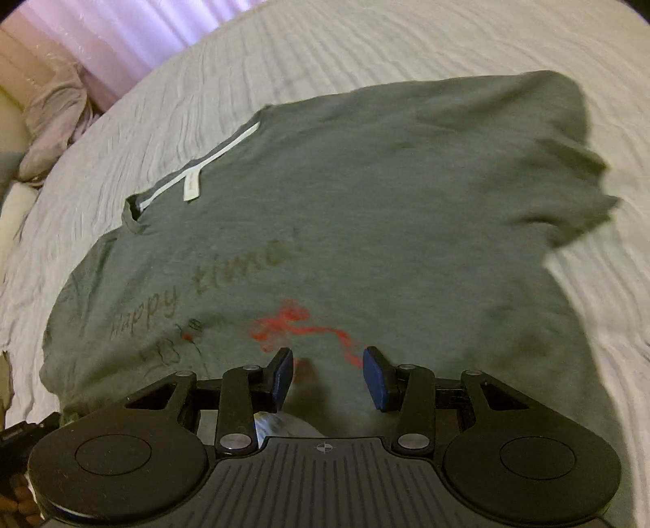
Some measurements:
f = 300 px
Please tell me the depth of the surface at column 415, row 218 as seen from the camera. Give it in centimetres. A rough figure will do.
17 cm

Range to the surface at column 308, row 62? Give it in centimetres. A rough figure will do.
31 cm

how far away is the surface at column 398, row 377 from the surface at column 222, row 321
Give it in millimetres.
133 mm

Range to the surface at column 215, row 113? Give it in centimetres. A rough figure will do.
33 cm

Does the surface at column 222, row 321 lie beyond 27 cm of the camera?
No

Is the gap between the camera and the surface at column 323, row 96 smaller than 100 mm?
No

